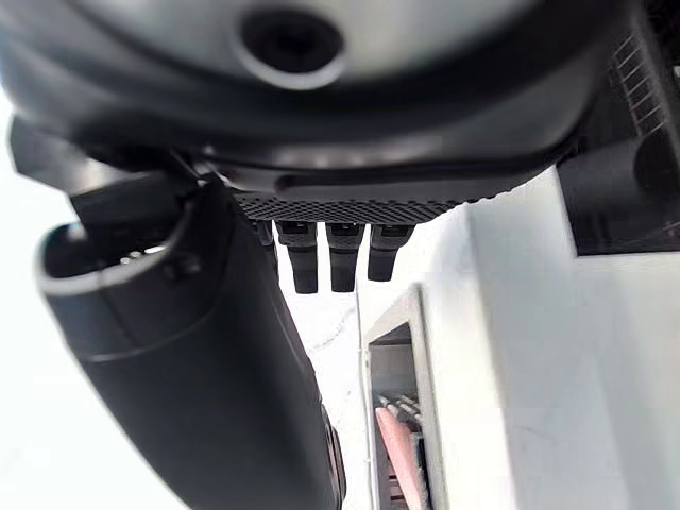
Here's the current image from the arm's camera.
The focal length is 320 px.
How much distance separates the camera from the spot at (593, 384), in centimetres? 11.0 cm
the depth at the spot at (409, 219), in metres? 0.091 m
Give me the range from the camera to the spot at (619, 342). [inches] 4.7 in
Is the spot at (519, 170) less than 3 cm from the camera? no
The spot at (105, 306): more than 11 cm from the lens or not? no
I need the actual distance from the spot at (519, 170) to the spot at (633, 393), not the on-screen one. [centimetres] 11.2 cm
